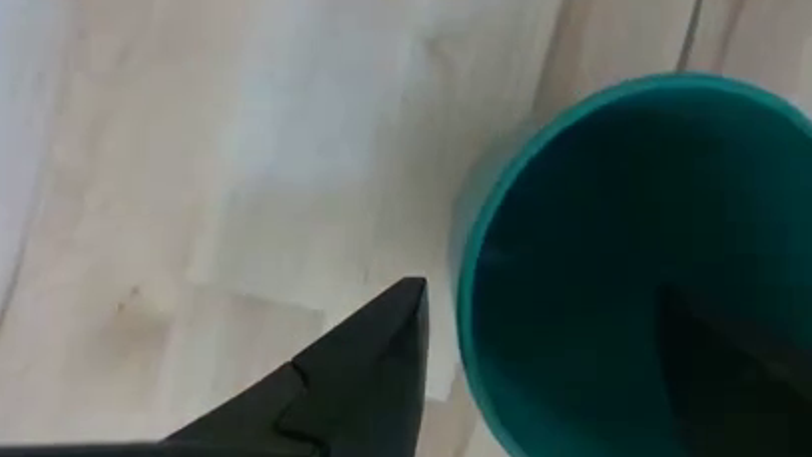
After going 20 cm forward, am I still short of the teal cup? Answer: No.
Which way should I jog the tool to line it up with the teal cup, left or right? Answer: Right.
